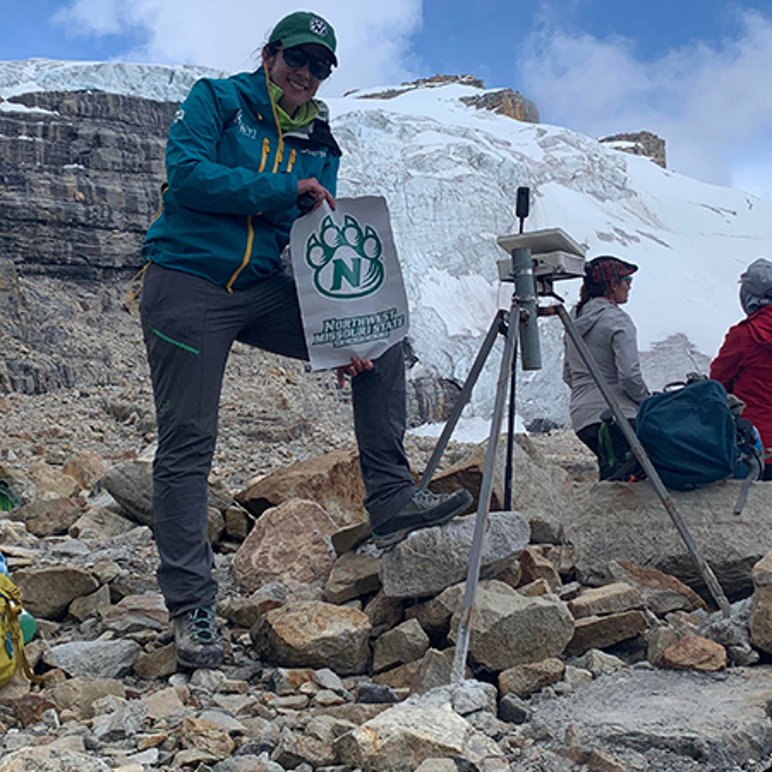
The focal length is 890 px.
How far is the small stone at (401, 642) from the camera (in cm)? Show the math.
Endpoints: (372, 668), (428, 635)
Physical size ≈ 21.0 cm
Size in pixels = √((428 - 372)² + (668 - 635)²) = 65 px
Distance from the camera = focal length · physical size / size in pixels = 890 · 21.0 / 65 = 287.5 cm
